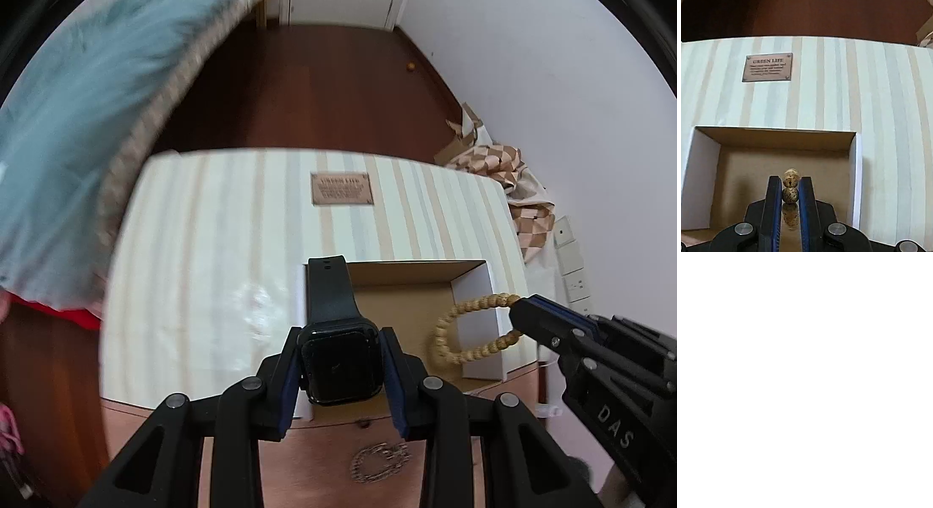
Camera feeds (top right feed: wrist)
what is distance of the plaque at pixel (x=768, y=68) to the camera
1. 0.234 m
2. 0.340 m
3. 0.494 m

2

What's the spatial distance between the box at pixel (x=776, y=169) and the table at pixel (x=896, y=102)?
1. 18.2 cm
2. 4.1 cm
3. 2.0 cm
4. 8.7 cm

1

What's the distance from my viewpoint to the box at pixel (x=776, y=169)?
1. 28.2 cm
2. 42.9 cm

1

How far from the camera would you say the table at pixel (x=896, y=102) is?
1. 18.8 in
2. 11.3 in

2

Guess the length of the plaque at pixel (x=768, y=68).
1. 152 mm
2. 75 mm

2

